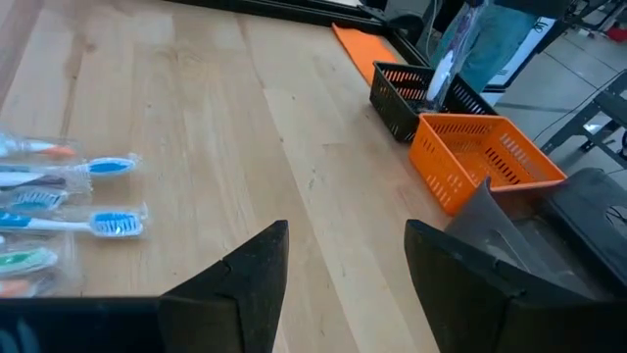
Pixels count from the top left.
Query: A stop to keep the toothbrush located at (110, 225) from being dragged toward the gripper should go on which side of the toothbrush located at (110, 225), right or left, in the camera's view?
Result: right
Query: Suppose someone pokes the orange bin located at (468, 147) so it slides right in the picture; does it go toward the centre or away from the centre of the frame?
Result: away from the centre
